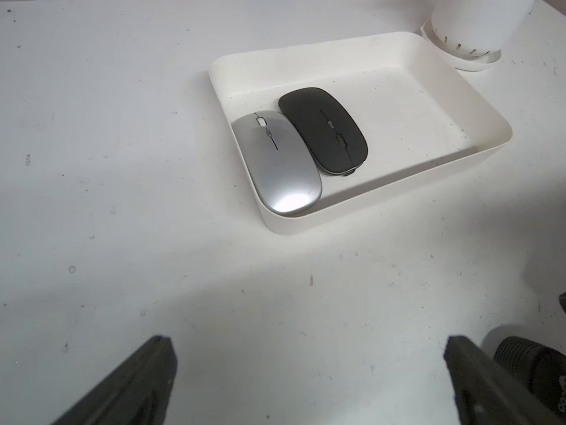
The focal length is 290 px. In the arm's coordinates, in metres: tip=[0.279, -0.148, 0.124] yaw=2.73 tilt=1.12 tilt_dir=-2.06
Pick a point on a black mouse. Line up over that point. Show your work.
Black mouse: pixel (326, 127)
Where the gripper would land: (284, 383)
Error right in the image ≈ 0.029 m
Error up in the image ≈ 0.195 m
Image right, in the arm's axes = (cos(yaw), sin(yaw)) = (cos(2.73), sin(2.73)) = (-0.916, 0.400)
Image up, in the arm's axes = (-sin(yaw), cos(yaw)) = (-0.400, -0.916)
Move = error right × image right + error up × image up = 0.029 × (-0.916, 0.400) + 0.195 × (-0.400, -0.916) = (-0.105, -0.167) m
Goal = tip + move = (0.279, -0.148) + (-0.105, -0.167) = (0.174, -0.315) m
Distance to move = √((-0.105)² + (-0.167)²) = 0.197 m
Lined up to begin with (within 0.02 m)? 0.197 ≥ 0.02, so no
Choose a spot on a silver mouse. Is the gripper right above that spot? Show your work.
Silver mouse: pixel (274, 149)
Where the gripper would land: (284, 383)
Error right in the image ≈ -0.020 m
Error up in the image ≈ 0.160 m
Image right, in the arm's axes = (cos(yaw), sin(yaw)) = (cos(2.73), sin(2.73)) = (-0.916, 0.400)
Image up, in the arm's axes = (-sin(yaw), cos(yaw)) = (-0.400, -0.916)
Move = error right × image right + error up × image up = -0.020 × (-0.916, 0.400) + 0.160 × (-0.400, -0.916) = (-0.046, -0.155) m
Goal = tip + move = (0.279, -0.148) + (-0.046, -0.155) = (0.233, -0.303) m
Distance to move = √((-0.046)² + (-0.155)²) = 0.162 m
Lined up (within 0.02 m)? 0.162 ≥ 0.02, so no
